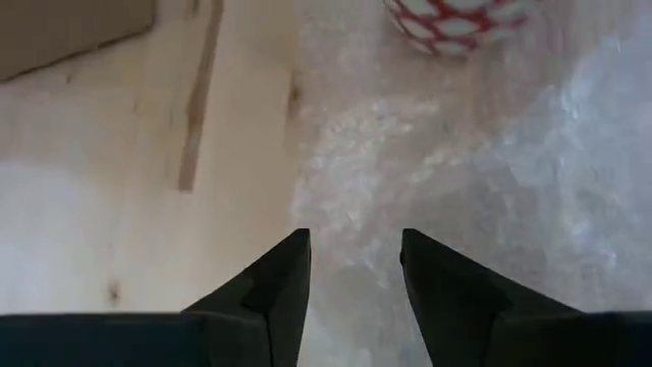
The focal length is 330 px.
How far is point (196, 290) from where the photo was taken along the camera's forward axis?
0.509 feet

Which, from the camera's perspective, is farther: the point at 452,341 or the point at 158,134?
the point at 158,134

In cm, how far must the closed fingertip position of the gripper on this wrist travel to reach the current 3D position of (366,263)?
3.4

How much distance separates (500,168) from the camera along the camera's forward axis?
5.31 inches

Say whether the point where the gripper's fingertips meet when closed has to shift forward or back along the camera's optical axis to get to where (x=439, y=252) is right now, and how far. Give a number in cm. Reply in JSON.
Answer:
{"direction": "back", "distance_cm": 2.4}

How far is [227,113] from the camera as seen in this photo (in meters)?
0.167

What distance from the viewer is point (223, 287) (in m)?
0.066

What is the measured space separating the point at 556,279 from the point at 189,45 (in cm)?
20.6

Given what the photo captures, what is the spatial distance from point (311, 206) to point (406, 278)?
6.3cm

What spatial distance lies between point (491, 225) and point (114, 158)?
0.191 metres

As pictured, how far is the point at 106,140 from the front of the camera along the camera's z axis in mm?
182

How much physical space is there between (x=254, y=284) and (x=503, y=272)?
0.344 feet

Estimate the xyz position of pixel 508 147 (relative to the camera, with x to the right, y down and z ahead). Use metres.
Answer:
(0.074, -0.017, 0.136)

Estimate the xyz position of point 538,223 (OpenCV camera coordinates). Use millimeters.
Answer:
(82, 14, 129)

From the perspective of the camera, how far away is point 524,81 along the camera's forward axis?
139 mm

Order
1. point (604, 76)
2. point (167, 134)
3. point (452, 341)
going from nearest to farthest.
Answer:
point (452, 341) < point (604, 76) < point (167, 134)

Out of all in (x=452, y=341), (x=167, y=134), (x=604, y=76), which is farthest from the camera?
(x=167, y=134)

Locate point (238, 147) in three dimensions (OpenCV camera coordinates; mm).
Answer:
(-44, -20, 163)

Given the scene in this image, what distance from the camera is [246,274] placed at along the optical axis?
0.072m

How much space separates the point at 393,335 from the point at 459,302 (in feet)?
0.243

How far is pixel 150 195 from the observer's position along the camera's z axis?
170mm

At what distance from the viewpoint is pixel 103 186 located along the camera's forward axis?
177 millimetres

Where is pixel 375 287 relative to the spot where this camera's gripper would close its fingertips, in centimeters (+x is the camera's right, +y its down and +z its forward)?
(0.9, 2.3, 2.8)

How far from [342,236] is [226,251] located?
0.056 metres

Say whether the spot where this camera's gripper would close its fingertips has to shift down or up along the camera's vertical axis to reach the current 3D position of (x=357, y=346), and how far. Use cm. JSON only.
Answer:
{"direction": "down", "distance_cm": 4.6}

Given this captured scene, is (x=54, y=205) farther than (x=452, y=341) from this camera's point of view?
Yes

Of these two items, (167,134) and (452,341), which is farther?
(167,134)
